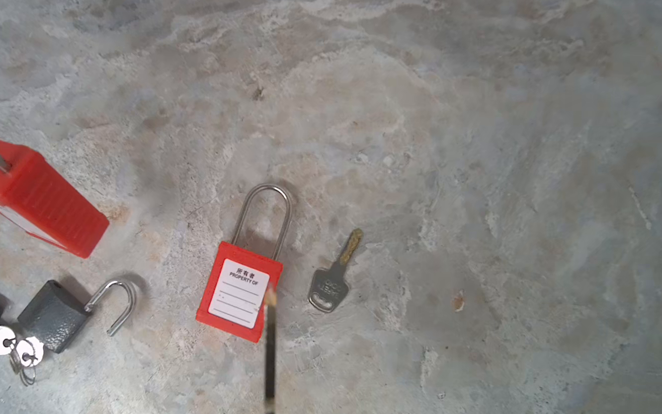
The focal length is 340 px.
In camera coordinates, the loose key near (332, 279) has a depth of 213 millimeters.
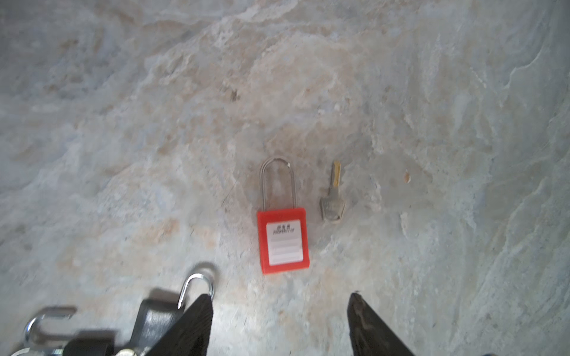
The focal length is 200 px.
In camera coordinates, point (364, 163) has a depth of 189 millimeters.
